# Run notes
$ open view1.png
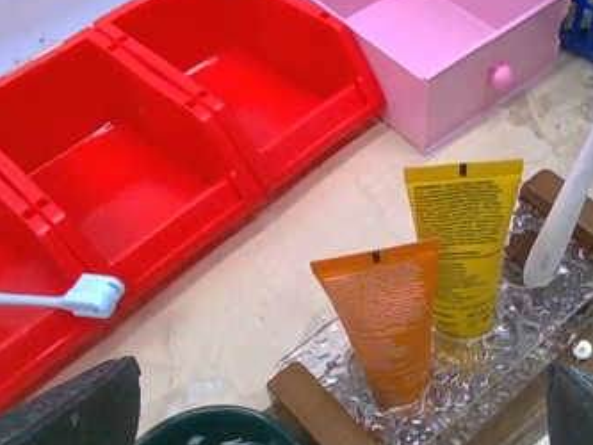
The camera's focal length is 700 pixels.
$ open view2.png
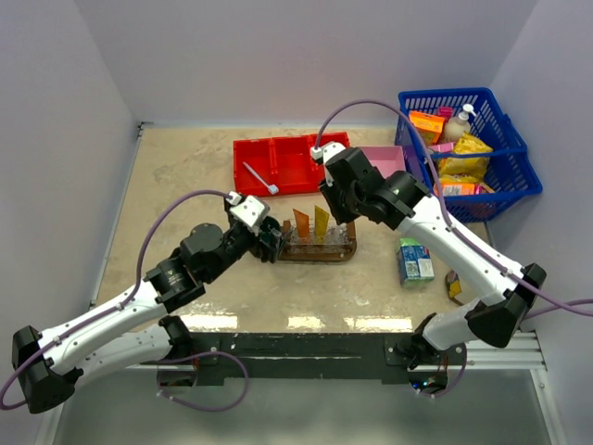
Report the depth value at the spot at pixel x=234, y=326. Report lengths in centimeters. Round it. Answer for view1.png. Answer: 45 centimetres.
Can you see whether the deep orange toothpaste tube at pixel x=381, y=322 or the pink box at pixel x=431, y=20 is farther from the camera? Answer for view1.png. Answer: The pink box.
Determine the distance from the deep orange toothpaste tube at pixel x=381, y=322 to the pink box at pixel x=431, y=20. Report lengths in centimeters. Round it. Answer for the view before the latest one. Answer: 41 centimetres.
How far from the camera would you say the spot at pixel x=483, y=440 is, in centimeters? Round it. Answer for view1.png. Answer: 35 centimetres.
